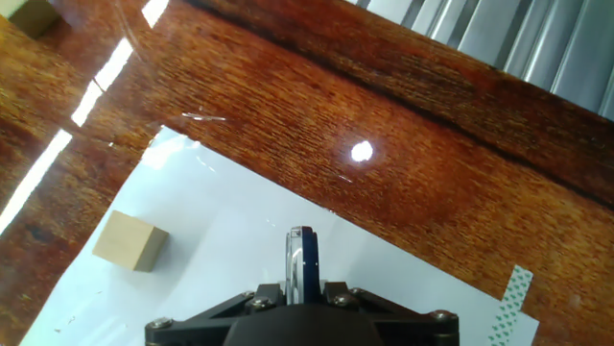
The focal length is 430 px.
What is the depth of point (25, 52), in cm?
34.4
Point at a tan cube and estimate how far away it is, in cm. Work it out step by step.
Position in the image: (130, 240)
Endpoints: (103, 230), (157, 255)
Apparent size = sqrt((157 - 103)^2 + (255 - 230)^2) = 60 px
Physical size ≈ 3.8 cm
Distance = focal length * physical size / apparent size = 430 * 3.8 / 60 = 27.2 cm
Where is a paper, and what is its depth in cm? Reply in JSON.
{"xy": [226, 212], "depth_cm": 31.0}
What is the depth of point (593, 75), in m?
0.340
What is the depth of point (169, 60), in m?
0.343
